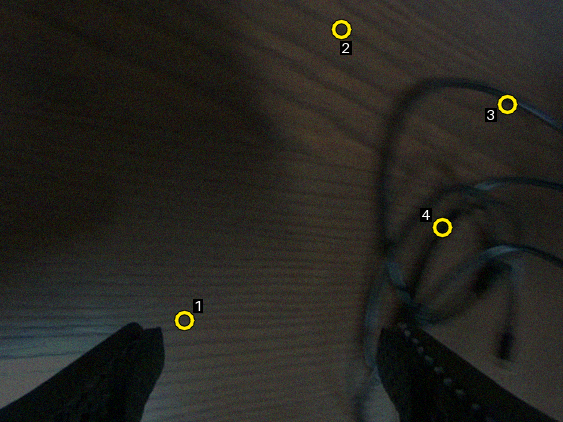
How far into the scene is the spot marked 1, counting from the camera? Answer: roughly 0.145 metres
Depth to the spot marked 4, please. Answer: roughly 0.236 metres
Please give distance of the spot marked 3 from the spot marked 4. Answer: roughly 0.109 metres
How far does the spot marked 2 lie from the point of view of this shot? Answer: roughly 0.180 metres
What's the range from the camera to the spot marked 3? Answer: roughly 0.269 metres
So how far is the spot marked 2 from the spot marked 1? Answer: roughly 0.147 metres
